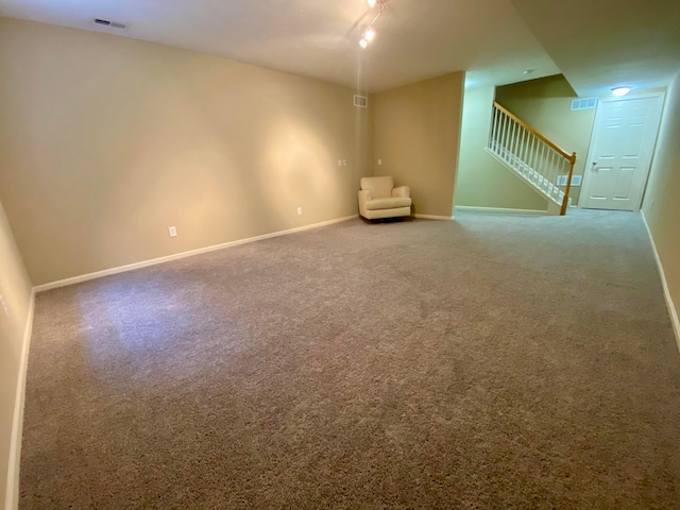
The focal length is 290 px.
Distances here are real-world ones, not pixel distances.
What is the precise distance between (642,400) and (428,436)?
3.27 feet

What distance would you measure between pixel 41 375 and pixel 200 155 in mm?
2747

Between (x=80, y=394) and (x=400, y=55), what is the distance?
176 inches

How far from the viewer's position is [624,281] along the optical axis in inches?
97.3

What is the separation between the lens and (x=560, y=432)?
1129 millimetres

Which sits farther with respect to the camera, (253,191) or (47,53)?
(253,191)

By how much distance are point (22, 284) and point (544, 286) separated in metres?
4.27

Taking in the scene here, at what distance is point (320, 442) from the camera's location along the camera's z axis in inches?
43.9

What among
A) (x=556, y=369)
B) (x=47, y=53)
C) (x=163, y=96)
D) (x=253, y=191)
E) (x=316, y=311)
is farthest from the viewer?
(x=253, y=191)

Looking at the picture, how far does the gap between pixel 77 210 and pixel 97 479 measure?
2.80 meters

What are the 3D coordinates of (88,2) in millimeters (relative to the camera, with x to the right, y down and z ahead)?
(-1948, -1956, 2242)

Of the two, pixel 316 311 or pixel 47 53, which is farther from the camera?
pixel 47 53

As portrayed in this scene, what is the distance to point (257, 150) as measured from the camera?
13.5 feet

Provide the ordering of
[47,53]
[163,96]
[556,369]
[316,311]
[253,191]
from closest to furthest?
1. [556,369]
2. [316,311]
3. [47,53]
4. [163,96]
5. [253,191]

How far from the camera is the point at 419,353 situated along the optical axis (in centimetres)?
162

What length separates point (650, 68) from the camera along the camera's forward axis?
4020 millimetres

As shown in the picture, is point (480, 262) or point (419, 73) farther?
point (419, 73)

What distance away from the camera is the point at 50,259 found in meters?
2.75

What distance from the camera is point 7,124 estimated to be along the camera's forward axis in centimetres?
246

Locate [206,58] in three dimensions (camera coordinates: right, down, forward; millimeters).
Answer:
(-1584, -2328, 3436)

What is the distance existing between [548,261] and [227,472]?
10.8 ft

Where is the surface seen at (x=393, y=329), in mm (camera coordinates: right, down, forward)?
(345, 482, 1861)

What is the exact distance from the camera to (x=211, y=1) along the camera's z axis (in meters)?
2.34
